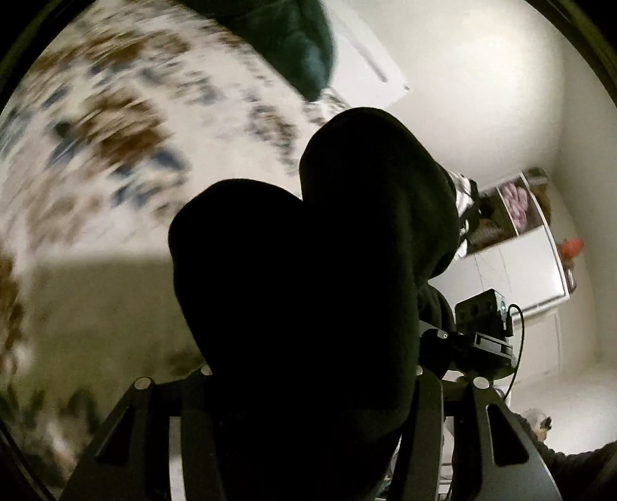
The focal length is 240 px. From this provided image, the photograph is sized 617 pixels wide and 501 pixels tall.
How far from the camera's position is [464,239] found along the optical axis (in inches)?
71.04

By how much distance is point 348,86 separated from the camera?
1185 mm

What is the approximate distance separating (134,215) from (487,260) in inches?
120.11

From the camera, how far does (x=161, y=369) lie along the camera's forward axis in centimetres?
18.6

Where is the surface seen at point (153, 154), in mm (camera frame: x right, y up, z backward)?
(-210, 141, -242)

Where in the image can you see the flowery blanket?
[116,127]

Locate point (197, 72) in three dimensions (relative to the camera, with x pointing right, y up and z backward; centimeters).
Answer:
(-23.3, 38.8, -33.0)

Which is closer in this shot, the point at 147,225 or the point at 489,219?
the point at 147,225

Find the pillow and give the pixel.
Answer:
[293, 42]

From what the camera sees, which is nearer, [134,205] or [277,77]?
[134,205]

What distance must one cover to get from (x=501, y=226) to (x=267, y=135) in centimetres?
302.4

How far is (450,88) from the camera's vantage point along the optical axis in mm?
1185

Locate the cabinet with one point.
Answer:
(513, 266)

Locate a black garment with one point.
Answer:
(309, 293)

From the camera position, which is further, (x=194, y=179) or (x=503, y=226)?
(x=503, y=226)

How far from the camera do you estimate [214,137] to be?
13.35 inches

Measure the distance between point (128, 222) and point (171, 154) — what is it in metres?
0.125

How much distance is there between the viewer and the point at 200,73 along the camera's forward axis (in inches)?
13.29

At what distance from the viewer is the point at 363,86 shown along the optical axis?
1.199m

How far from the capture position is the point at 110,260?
0.576 feet

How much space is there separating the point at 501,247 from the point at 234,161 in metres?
2.977
